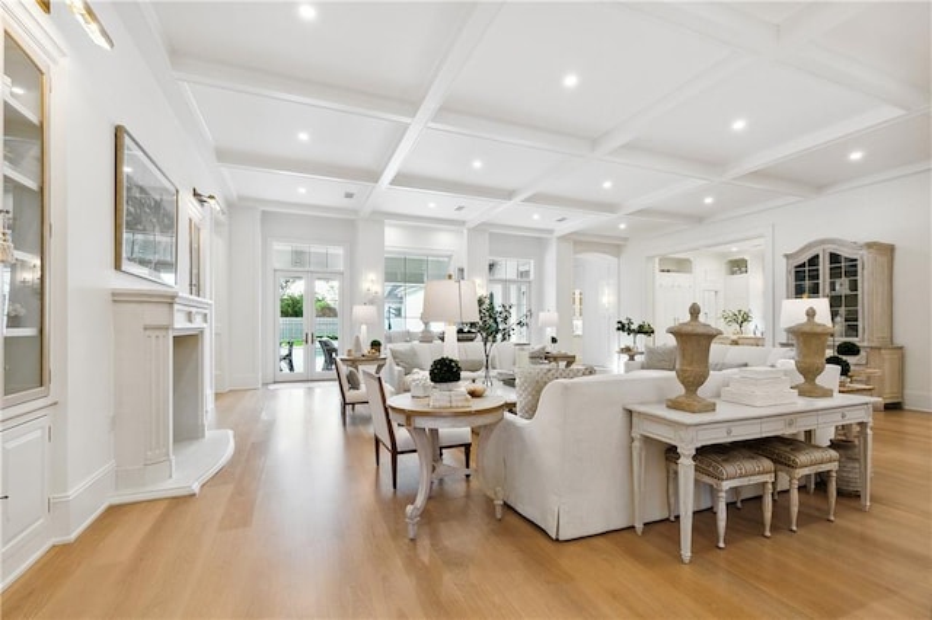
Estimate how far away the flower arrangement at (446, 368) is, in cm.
281.6
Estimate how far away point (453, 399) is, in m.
2.646
